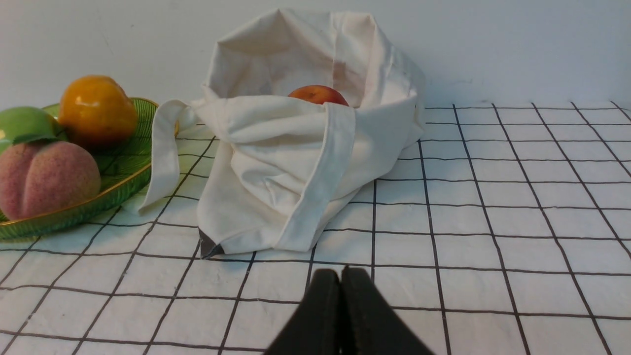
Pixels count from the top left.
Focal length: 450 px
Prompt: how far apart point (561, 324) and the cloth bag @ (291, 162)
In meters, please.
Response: Straight line: 0.232 m.

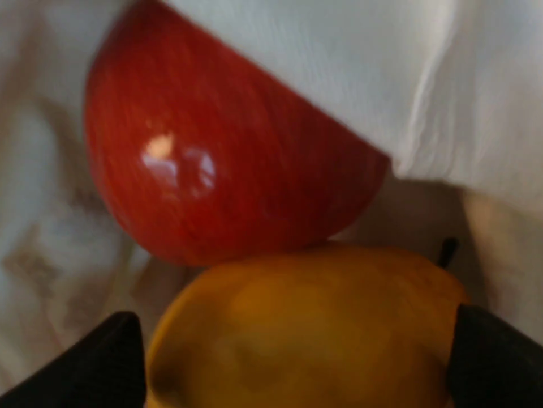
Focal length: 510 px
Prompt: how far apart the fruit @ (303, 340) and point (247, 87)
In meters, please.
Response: Straight line: 0.053 m.

